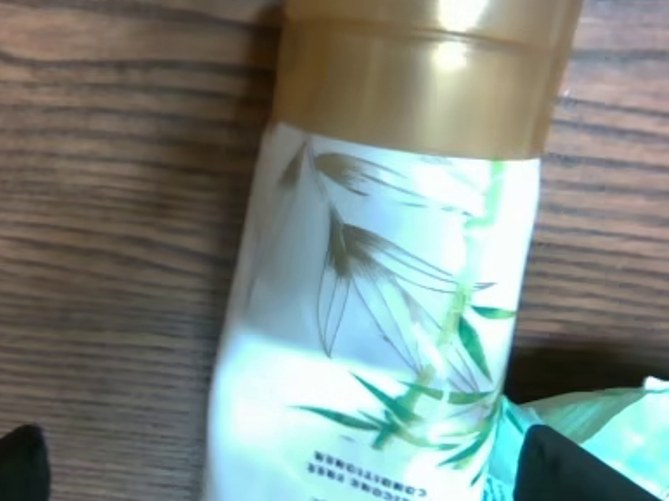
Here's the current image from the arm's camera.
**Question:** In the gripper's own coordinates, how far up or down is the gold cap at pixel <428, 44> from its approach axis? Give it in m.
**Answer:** Shift 0.064m up.

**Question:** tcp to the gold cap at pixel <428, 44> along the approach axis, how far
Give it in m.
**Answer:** 0.022m or so.

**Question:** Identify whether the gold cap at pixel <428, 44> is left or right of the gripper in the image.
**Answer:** Should be right.

